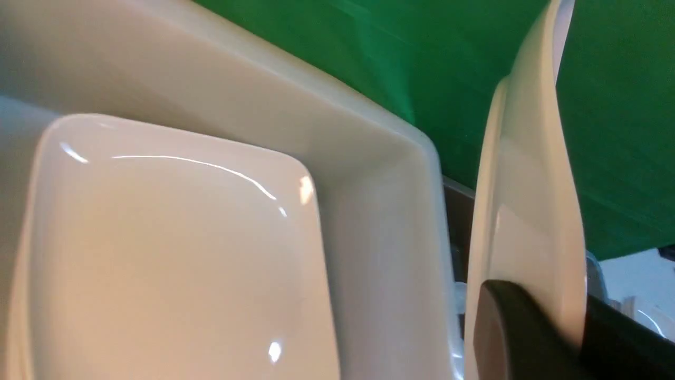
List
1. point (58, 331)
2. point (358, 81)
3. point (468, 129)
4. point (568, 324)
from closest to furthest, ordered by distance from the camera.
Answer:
point (568, 324) < point (58, 331) < point (358, 81) < point (468, 129)

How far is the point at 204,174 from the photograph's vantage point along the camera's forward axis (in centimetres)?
38.8

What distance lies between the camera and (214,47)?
1.083ft

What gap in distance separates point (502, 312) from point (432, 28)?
0.289 metres

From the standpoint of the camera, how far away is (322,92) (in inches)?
14.93

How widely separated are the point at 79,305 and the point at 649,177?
0.586m

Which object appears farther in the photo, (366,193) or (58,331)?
(366,193)

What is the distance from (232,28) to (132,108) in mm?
110

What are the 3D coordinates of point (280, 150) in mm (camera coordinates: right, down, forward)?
(-55, -42, 441)

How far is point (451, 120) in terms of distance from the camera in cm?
45.0

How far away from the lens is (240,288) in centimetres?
38.0

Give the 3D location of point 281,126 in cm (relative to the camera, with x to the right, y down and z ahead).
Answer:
(-5.0, -5.9, 41.1)

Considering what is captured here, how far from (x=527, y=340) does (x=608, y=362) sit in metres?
0.014

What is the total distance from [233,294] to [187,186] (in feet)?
0.304

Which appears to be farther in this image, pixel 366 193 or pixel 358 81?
pixel 366 193

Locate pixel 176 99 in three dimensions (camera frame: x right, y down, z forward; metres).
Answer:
(-0.127, -0.075, 0.373)

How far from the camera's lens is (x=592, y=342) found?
0.296 ft

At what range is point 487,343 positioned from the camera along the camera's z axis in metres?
0.107

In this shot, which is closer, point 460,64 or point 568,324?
point 568,324

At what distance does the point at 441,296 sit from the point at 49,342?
28.1 centimetres

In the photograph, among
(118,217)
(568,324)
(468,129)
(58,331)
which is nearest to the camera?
(568,324)

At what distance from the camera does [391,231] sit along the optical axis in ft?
1.439

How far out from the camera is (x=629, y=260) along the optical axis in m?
1.058
